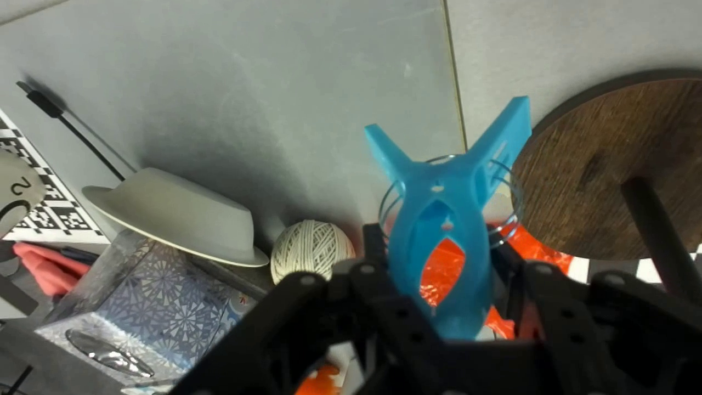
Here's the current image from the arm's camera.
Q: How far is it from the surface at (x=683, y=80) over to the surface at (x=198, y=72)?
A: 32.3 centimeters
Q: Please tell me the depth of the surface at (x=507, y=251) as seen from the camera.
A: 14.0 centimeters
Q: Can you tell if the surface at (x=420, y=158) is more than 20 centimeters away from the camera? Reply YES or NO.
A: YES
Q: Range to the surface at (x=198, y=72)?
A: 30.6 centimeters
